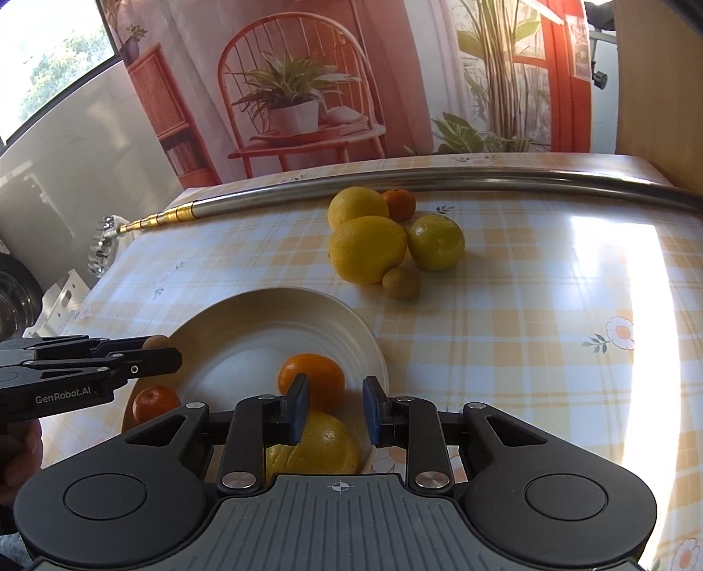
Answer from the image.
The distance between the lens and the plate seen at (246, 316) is 267 mm.
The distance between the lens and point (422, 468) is 62 mm.
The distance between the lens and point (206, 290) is 355 mm.
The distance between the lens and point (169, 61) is 679 mm.
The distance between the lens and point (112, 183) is 1101 mm.
